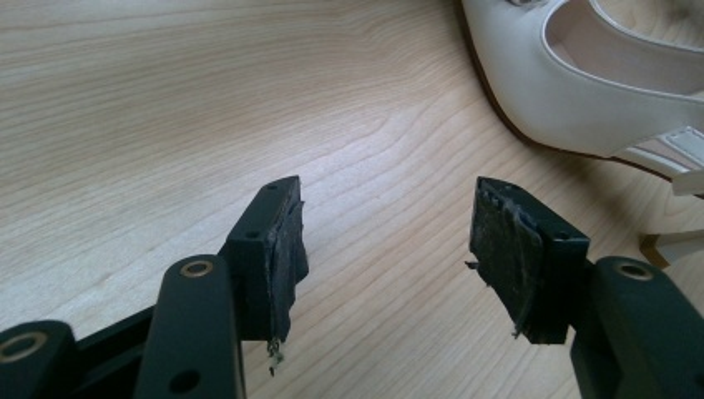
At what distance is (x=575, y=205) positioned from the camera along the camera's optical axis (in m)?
0.20

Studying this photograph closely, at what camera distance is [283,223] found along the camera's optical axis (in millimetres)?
85

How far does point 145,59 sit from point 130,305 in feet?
0.31

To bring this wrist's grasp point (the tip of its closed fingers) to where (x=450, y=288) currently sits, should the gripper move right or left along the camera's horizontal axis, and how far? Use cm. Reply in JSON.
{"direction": "right", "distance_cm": 3.1}

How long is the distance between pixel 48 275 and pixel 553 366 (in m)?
0.19

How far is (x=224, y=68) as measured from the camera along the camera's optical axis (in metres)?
0.15

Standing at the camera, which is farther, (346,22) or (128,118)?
(346,22)

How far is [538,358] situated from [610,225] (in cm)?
9.5

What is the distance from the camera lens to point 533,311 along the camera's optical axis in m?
0.08

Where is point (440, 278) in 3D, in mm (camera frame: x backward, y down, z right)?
(-151, 33, 37)

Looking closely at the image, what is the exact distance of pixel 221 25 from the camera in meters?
0.16

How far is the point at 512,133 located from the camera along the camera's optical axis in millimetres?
200

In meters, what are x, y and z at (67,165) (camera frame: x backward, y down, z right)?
(-0.119, -0.011, -0.095)

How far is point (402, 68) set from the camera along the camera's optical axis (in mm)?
188

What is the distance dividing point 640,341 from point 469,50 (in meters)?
0.20

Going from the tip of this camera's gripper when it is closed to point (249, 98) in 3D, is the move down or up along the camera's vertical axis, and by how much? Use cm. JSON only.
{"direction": "up", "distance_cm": 4.4}

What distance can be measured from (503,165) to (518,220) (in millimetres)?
118

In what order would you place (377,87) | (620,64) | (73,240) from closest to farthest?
(73,240) < (377,87) < (620,64)

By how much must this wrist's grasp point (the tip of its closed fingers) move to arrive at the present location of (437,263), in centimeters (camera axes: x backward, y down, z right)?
(-4.2, 2.5, 2.6)

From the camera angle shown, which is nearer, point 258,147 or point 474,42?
point 258,147

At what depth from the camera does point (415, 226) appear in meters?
0.16

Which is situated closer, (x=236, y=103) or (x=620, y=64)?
(x=236, y=103)

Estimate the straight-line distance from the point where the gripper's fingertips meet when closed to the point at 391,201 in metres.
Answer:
0.04

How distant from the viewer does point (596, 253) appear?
0.19 metres

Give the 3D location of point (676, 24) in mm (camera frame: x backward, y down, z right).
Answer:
(-329, -161, 298)

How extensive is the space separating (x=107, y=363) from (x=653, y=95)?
20.0cm

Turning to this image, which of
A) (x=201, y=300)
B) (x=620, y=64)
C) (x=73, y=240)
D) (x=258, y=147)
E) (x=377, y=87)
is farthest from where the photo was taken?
(x=620, y=64)
